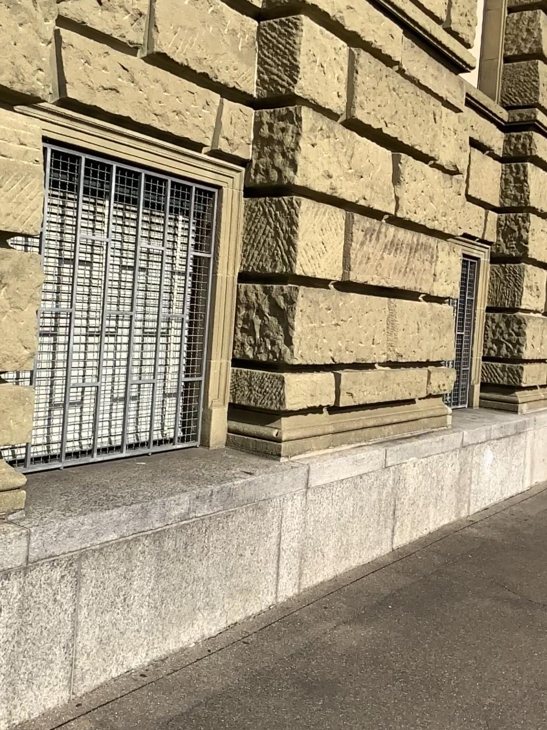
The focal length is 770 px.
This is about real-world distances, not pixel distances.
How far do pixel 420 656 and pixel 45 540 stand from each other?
6.12 ft

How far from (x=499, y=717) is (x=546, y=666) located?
0.62 metres

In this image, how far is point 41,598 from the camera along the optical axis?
2936 millimetres

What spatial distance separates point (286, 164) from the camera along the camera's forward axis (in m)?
4.48

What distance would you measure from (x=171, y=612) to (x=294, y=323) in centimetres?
175

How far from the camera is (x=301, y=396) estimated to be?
4572 mm

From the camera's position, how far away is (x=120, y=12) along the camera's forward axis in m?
3.57

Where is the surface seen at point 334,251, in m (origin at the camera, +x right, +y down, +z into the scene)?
(0.37, -0.69, 4.64)

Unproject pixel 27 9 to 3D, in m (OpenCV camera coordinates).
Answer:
(-0.91, -1.31, 2.80)

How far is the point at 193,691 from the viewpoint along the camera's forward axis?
3211 millimetres

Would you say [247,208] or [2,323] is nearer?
[2,323]

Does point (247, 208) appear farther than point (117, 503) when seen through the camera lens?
Yes

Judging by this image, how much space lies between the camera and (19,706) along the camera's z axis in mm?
2915

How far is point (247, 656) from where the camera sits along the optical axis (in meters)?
3.55

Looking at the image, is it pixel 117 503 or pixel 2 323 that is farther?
pixel 117 503

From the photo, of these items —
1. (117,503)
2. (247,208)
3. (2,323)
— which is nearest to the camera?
(2,323)

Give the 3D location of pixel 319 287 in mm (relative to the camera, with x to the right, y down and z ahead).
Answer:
(277, -466, 4600)

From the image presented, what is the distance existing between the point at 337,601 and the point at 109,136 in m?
2.71

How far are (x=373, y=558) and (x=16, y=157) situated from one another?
332cm

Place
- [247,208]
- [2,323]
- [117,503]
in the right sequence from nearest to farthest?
1. [2,323]
2. [117,503]
3. [247,208]

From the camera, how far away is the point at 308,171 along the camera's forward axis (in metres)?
4.52

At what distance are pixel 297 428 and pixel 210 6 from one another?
2419 millimetres

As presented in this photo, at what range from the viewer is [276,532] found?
420cm
